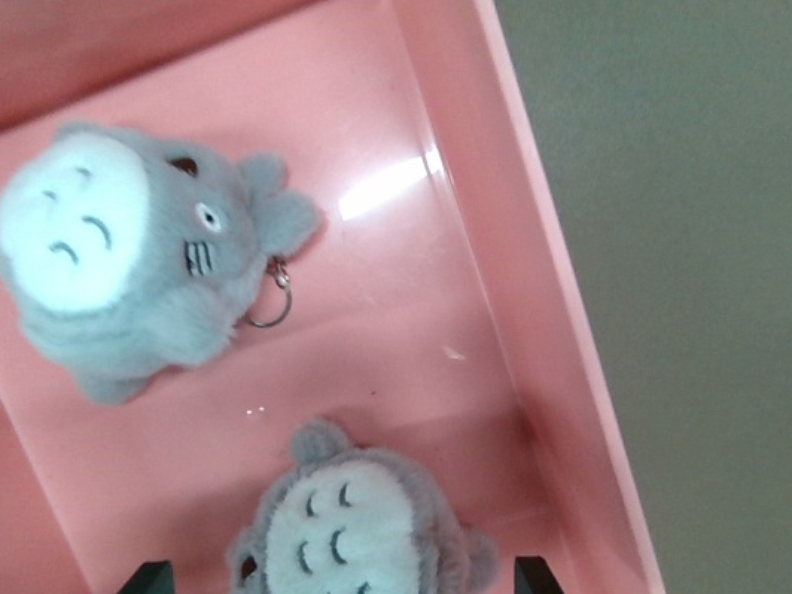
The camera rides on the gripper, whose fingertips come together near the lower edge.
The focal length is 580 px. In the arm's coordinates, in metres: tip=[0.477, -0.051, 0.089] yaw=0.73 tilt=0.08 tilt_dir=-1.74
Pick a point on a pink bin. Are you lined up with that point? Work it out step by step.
Pink bin: pixel (436, 335)
Spot straight below the gripper: (358, 510)
Offset right in the image ≈ 0.029 m
Offset up in the image ≈ 0.055 m
Image right, in the arm's axes = (cos(yaw), sin(yaw)) = (cos(0.73), sin(0.73)) = (0.745, 0.667)
Image up, in the arm's axes = (-sin(yaw), cos(yaw)) = (-0.667, 0.745)
Move = offset right × image right + offset up × image up = 0.029 × (0.745, 0.667) + 0.055 × (-0.667, 0.745) = (-0.015, 0.060) m
New position = tip + move = (0.477, -0.051) + (-0.015, 0.060) = (0.462, 0.009) m
Length of the move = √((-0.015)² + 0.060²) = 0.062 m
Lined up (within 0.02 m)? 0.062 ≥ 0.02, so no
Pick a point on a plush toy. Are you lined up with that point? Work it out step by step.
Plush toy: pixel (136, 238)
Spot straight below the gripper: (358, 510)
Offset right in the image ≈ -0.064 m
Offset up in the image ≈ 0.093 m
Image right, in the arm's axes = (cos(yaw), sin(yaw)) = (cos(0.73), sin(0.73)) = (0.745, 0.667)
Image up, in the arm's axes = (-sin(yaw), cos(yaw)) = (-0.667, 0.745)
Move = offset right × image right + offset up × image up = -0.064 × (0.745, 0.667) + 0.093 × (-0.667, 0.745) = (-0.110, 0.027) m
New position = tip + move = (0.477, -0.051) + (-0.110, 0.027) = (0.367, -0.024) m
Length of the move = √((-0.110)² + 0.027²) = 0.113 m
Lined up (within 0.02 m)? 0.113 ≥ 0.02, so no
